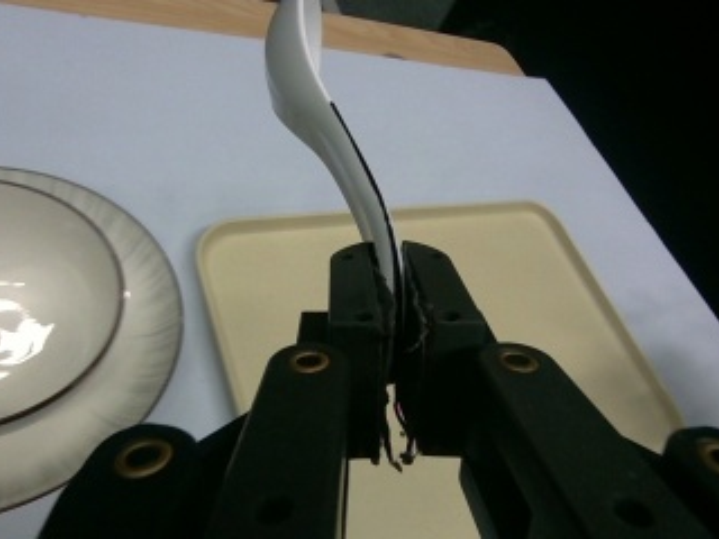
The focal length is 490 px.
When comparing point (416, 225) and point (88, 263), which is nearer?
point (88, 263)

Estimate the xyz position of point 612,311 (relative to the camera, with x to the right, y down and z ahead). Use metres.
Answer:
(0.244, 0.040, 0.480)

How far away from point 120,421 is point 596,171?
62.2 cm

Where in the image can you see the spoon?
(335, 144)

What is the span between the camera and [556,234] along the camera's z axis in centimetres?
51.7

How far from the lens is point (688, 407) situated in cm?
47.2

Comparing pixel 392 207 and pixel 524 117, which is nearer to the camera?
pixel 392 207

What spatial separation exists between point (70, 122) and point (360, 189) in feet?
1.05

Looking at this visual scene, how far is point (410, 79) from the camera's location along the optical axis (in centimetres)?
56.0

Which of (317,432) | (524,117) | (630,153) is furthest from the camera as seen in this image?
(630,153)

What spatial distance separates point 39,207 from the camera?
227 millimetres

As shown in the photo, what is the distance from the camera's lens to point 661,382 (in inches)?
17.87

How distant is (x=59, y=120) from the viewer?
1.081 ft

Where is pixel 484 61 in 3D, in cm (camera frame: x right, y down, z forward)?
(17.7, -29.6, 70.0)

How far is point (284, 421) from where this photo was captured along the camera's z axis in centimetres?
6.0

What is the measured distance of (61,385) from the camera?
0.23 metres

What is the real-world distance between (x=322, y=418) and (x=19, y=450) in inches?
8.71

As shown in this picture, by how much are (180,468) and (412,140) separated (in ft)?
1.56
